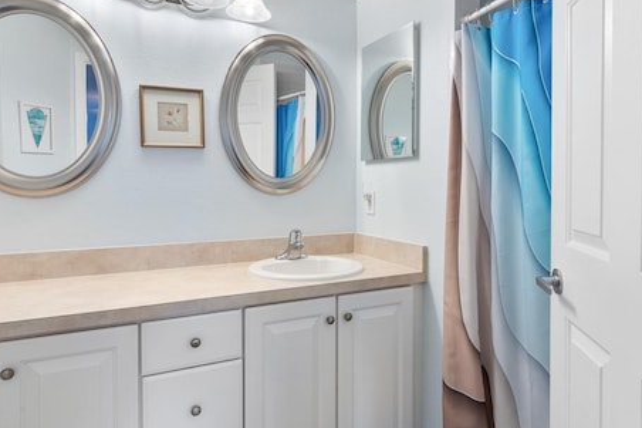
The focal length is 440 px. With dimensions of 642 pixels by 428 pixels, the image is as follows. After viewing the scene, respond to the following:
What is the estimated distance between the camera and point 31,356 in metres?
1.24

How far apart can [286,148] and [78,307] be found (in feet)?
3.73

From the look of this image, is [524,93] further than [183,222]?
No

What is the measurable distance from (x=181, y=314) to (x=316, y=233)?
3.06 feet

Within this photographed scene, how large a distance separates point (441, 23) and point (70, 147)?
151 cm

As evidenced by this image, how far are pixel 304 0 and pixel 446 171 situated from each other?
1149 millimetres

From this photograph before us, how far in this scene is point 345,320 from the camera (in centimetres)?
166

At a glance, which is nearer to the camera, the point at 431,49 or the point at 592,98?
the point at 592,98

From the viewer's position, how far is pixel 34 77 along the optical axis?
169 cm

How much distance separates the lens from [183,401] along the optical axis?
1.41 metres

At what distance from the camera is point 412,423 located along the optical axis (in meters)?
1.82

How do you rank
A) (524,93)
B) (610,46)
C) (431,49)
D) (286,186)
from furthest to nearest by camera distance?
1. (286,186)
2. (431,49)
3. (524,93)
4. (610,46)

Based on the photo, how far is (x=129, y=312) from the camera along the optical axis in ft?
4.36

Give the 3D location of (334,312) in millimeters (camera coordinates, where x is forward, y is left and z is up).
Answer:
(1640, -53, -370)

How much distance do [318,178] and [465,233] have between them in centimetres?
90

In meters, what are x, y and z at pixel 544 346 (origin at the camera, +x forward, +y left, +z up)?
(1.35, -0.71, -0.42)

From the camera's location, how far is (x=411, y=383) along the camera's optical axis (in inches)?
71.2

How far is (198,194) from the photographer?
1968mm

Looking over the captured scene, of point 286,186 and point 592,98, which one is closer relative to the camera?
point 592,98

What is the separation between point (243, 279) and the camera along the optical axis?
1.68 meters

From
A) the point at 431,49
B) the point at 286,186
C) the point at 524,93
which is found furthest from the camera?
the point at 286,186

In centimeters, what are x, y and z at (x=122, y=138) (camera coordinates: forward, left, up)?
(183, 81, 31)

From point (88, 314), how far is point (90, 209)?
0.64 metres
